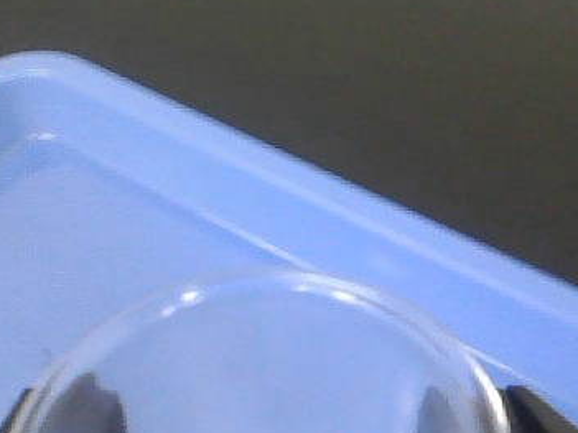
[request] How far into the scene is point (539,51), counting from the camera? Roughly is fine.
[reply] Roughly 17 in from the viewpoint.
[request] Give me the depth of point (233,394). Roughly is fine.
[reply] Its depth is about 5 in.
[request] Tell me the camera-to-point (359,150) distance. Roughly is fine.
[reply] Roughly 15 in.
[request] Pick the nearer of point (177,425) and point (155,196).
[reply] That would be point (177,425).
